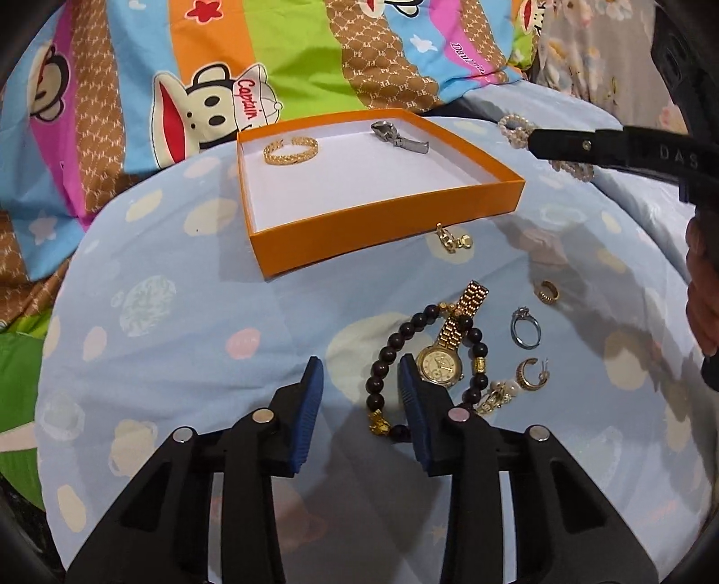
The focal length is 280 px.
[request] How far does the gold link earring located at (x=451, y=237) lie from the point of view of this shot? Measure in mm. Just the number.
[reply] 174
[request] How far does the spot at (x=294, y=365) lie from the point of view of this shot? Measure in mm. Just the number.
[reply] 125
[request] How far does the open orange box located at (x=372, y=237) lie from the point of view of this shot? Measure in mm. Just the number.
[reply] 165
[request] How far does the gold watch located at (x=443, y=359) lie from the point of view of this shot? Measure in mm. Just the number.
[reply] 124
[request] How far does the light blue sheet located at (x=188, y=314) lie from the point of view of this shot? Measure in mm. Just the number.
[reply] 141
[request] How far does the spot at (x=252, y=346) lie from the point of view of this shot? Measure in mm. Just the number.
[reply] 130
